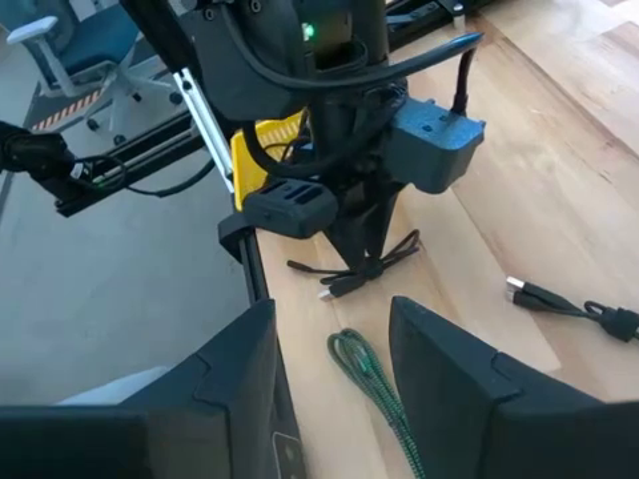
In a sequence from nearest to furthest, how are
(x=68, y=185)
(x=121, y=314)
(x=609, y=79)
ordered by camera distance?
(x=609, y=79), (x=68, y=185), (x=121, y=314)

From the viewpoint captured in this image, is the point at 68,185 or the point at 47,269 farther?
the point at 47,269

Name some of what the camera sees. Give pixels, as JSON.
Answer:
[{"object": "green braided cable", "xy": [372, 379]}]

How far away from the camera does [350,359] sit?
346 millimetres

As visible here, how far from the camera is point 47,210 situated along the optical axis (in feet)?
7.466

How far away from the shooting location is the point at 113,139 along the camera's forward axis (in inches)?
95.02

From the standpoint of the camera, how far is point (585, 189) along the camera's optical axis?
0.365m

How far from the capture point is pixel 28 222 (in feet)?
7.470

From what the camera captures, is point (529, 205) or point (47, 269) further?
point (47, 269)

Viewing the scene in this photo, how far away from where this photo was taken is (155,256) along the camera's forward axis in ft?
5.820

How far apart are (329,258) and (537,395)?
0.354 metres

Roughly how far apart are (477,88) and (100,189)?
50.9cm

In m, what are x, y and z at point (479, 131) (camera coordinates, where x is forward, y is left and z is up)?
(0.264, -0.096, 0.065)

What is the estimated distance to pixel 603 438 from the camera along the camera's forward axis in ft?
0.147

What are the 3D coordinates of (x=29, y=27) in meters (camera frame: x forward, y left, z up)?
(2.013, 1.411, 1.035)

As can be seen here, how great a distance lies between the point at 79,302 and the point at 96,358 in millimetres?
325

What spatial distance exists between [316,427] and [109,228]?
6.366 ft

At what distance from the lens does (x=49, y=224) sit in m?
2.200
